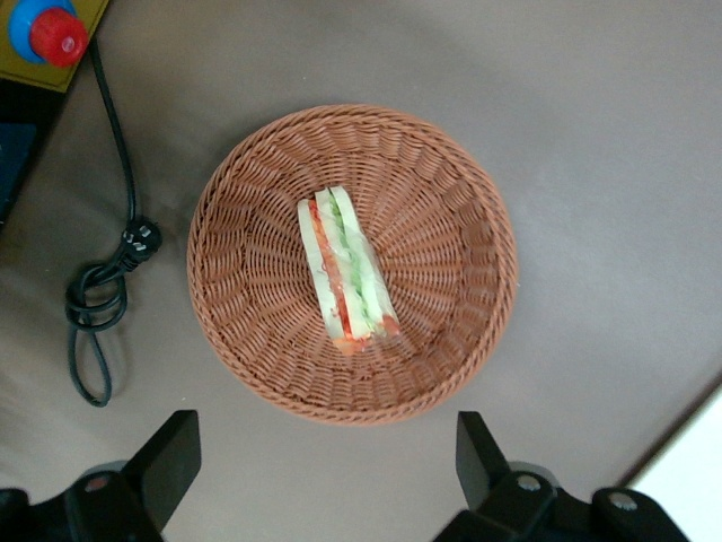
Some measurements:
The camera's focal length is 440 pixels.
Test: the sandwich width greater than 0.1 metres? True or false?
false

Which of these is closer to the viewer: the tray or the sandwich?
the sandwich

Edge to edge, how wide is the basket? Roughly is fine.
0.29 metres

